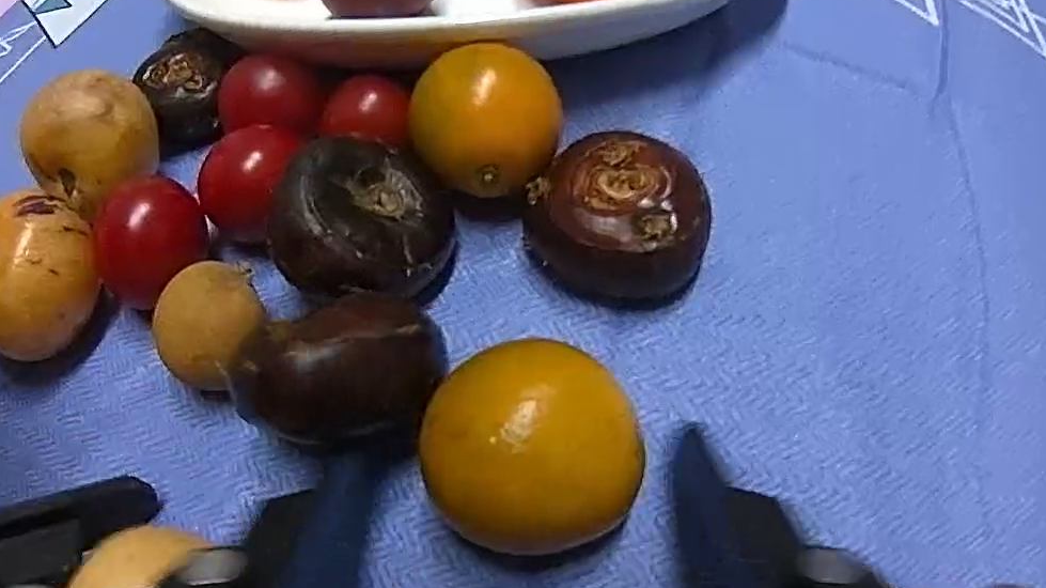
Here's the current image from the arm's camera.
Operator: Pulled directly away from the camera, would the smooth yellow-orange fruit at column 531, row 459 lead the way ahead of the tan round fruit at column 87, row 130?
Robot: no
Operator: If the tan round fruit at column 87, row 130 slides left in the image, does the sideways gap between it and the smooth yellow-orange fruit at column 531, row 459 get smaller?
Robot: no
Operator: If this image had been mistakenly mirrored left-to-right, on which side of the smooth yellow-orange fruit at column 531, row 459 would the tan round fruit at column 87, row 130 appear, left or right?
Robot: right
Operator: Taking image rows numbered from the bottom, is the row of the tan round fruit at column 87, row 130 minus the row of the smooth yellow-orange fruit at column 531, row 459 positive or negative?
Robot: positive
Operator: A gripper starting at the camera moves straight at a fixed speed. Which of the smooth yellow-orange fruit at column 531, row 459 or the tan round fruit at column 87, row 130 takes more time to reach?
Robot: the tan round fruit
